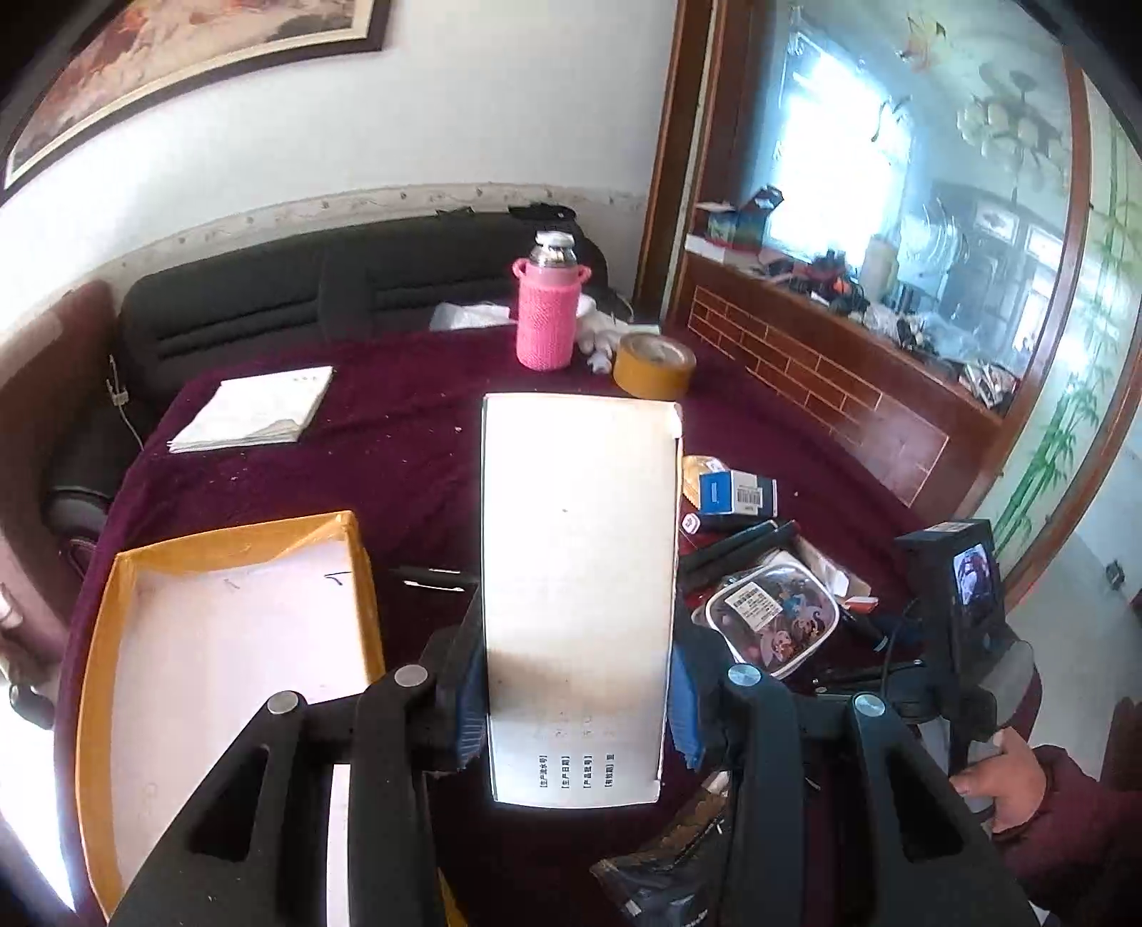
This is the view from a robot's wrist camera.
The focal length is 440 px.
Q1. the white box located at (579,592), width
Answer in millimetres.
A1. Approx. 42 mm.

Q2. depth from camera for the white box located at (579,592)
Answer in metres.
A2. Approx. 0.092 m.

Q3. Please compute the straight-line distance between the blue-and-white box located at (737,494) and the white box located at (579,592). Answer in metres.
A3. Approx. 0.276 m.

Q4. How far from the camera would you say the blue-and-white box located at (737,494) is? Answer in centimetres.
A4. Approx. 33.4 cm.

